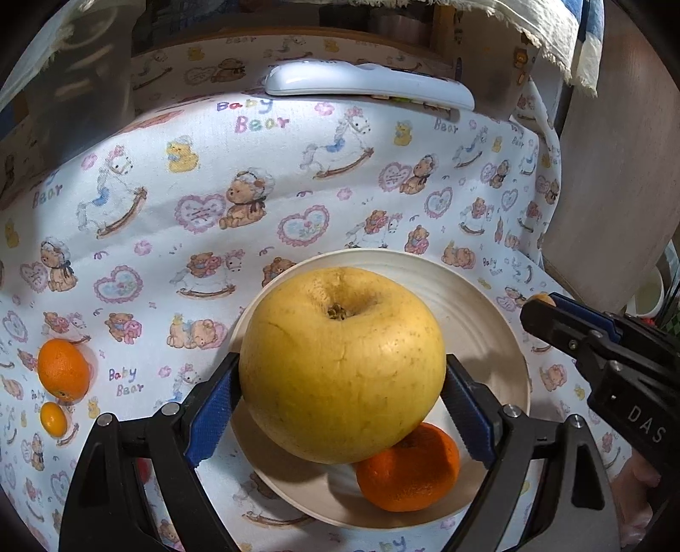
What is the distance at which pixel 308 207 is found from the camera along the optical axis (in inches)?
6.43

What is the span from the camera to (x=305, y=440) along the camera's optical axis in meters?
0.074

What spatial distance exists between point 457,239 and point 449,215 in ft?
0.106

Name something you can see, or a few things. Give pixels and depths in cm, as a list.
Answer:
- cream plate (489, 306): 18.0 cm
- bear-print cloth (298, 178): 14.2 cm
- big yellow apple (340, 374): 7.1 cm
- mandarin (410, 471): 8.5 cm
- white remote (366, 83): 11.5 cm

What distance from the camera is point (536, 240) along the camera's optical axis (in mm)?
286

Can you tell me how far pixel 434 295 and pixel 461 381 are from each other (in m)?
0.127

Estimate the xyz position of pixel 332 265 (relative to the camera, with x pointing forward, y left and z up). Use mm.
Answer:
(201, 4, 14)

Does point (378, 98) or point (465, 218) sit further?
point (465, 218)

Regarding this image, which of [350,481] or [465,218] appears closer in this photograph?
[350,481]

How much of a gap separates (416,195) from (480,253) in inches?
5.19

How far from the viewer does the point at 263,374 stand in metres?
0.077

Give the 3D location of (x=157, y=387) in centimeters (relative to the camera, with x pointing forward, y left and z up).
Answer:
(14.2, 12.8, -7.4)

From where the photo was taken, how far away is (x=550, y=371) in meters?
0.174

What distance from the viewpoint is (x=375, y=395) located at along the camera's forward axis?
0.232ft

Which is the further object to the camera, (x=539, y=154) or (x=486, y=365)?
(x=539, y=154)

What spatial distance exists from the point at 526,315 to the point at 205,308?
209 mm

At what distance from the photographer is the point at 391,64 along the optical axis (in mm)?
206

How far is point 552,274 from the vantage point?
0.284 m
